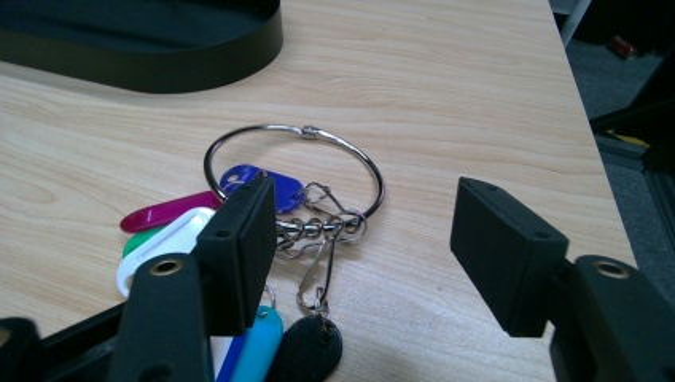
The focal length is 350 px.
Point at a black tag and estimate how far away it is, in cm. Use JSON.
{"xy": [308, 355], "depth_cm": 12.2}
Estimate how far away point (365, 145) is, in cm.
20.6
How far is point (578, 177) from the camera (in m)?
0.19
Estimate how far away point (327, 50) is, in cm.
28.2
